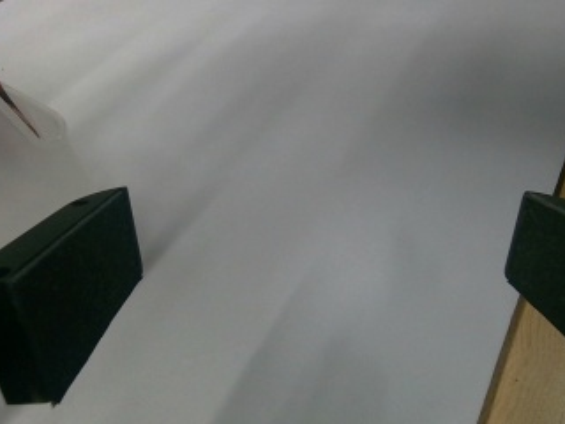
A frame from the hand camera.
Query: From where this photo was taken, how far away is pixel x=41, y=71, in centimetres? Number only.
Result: 29.2
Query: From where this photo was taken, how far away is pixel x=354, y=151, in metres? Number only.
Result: 0.201
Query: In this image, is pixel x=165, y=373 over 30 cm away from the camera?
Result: No
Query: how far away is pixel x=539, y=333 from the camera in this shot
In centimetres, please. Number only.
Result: 13.2
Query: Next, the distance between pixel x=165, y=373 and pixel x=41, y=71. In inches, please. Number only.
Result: 10.3
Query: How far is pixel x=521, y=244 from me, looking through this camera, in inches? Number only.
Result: 3.5
